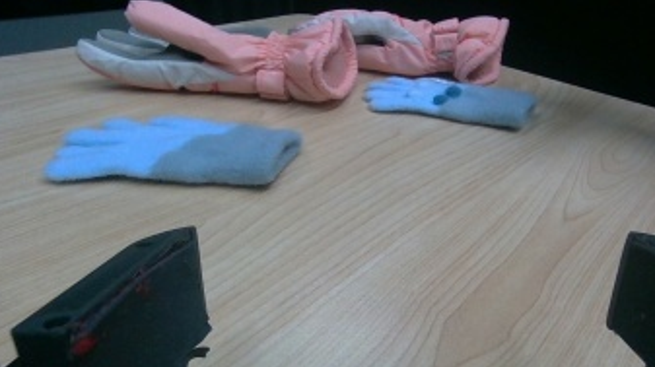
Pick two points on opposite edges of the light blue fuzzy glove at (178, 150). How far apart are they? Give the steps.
Real size ~ 13.6 cm
Edges: (61, 148), (296, 153)
Apparent size = sqrt((296 - 61)**2 + (153 - 148)**2) = 235 px
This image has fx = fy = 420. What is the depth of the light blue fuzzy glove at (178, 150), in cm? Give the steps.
Depth = focal length * real size / apparent size = 420 * 13.6 / 235 = 24.3 cm
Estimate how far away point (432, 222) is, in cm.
22.1
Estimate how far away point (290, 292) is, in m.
0.175
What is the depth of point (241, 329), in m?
0.158
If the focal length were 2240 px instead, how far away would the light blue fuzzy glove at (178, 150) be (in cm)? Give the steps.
Depth = focal length * real size / apparent size = 2240 * 13.6 / 235 = 129.6 cm
